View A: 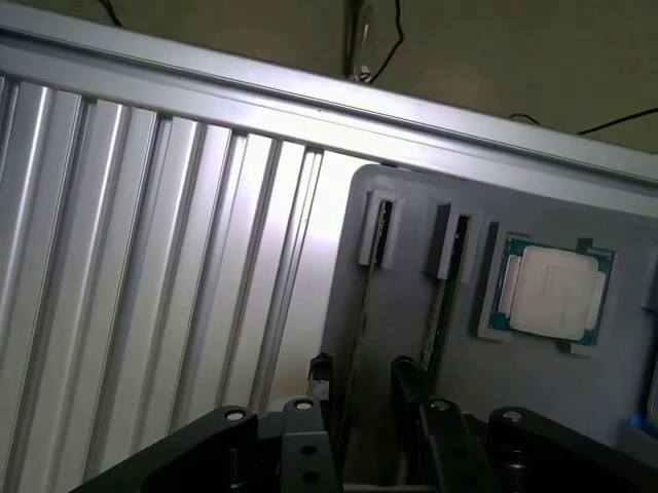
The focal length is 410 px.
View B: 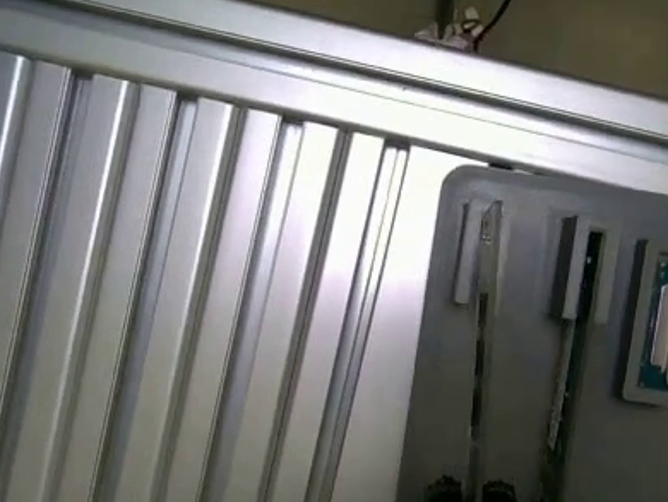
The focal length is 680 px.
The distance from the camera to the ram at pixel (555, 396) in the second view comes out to 232 mm.
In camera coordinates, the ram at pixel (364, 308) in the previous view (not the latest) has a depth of 201 mm.
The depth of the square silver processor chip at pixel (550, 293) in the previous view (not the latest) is 192 mm.
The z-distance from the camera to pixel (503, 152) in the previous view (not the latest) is 214 mm.
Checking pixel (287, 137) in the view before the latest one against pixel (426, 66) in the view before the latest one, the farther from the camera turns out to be pixel (426, 66) in the view before the latest one.
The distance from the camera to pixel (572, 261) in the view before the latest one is 192 mm.
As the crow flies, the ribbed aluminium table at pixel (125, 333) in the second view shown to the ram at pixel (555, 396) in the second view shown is 160 mm.
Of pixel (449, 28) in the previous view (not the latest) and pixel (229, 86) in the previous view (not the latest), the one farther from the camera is pixel (449, 28) in the previous view (not the latest).
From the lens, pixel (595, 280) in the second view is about 216 mm away.
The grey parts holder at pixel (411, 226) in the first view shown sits 204 mm from the camera.
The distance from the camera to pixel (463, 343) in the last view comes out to 241 mm.
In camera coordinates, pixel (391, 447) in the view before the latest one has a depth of 207 mm.
